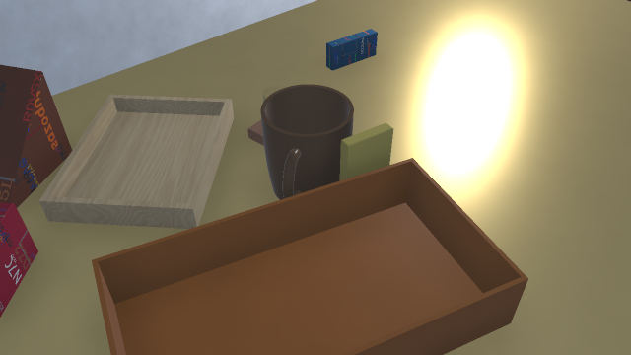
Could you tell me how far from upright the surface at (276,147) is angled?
1 deg
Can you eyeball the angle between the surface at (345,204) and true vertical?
0 deg
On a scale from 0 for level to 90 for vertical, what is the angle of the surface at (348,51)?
90 deg
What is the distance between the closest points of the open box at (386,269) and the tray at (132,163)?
5 centimeters
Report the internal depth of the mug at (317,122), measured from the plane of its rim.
9 centimeters
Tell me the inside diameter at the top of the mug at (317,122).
8 centimeters
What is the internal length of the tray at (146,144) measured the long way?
17 centimeters
